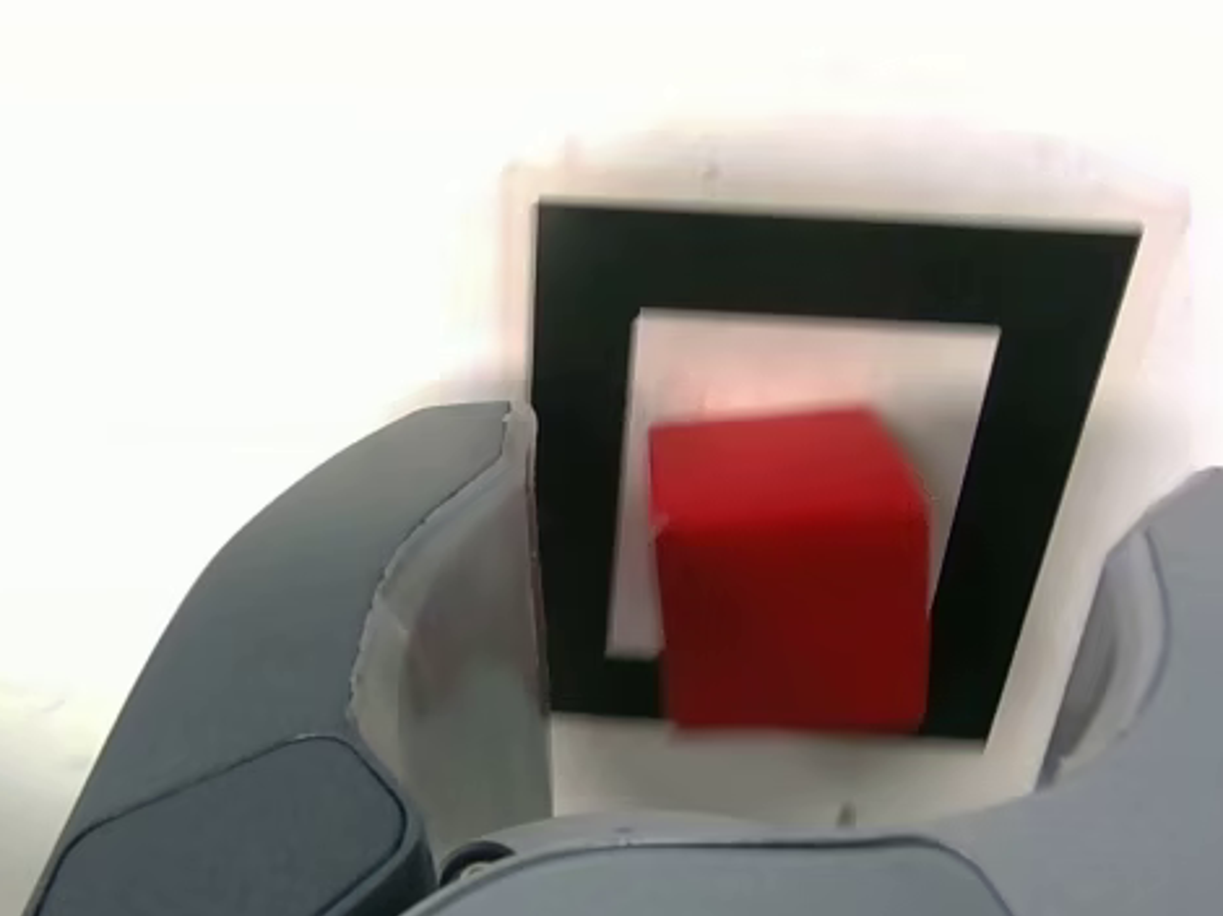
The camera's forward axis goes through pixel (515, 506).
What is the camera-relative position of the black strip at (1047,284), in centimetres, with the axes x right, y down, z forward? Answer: (8.7, -3.6, 16.6)
